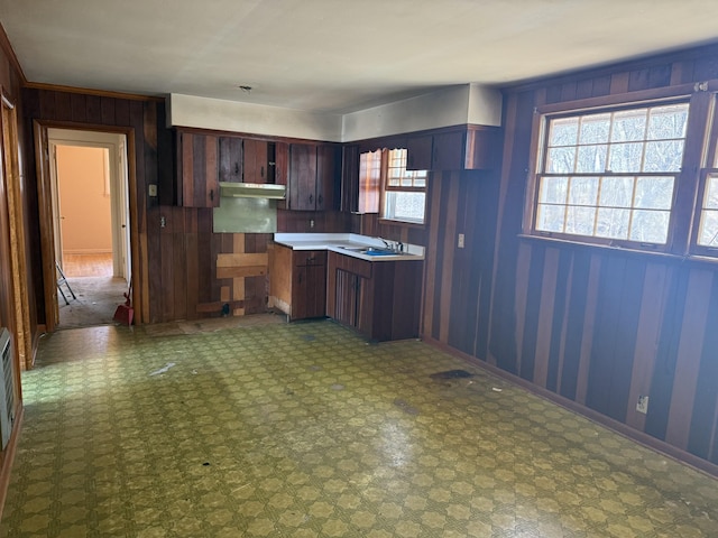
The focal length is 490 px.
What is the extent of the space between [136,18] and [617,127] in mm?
3081

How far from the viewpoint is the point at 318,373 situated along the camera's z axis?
4.05m

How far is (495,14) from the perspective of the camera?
2438 millimetres

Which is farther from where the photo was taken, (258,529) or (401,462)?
(401,462)

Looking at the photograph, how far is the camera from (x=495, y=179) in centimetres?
420

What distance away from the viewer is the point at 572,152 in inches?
142

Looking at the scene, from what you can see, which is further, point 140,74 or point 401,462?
point 140,74

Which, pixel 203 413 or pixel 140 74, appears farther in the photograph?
pixel 140 74

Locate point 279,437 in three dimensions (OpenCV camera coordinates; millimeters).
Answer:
(-484, 1033, 3002)

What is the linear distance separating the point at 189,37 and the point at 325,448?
2639 mm

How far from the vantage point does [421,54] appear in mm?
3207

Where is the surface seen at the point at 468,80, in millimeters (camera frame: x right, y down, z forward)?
(867, -1498, 3887)

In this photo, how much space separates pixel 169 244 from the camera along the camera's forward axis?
541 cm

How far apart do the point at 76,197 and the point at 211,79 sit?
25.0ft

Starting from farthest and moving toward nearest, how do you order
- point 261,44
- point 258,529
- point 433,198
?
point 433,198, point 261,44, point 258,529

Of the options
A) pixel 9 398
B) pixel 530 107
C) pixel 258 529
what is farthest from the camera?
pixel 530 107

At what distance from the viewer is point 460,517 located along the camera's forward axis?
91.0 inches

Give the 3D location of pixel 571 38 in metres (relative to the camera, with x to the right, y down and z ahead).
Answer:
(1.20, -1.30, 2.76)

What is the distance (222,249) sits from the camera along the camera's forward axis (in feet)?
18.7

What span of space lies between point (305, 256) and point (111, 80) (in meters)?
2.49

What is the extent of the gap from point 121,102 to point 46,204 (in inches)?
49.8

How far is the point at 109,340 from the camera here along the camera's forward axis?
15.8ft

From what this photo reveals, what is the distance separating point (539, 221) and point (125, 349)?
382cm
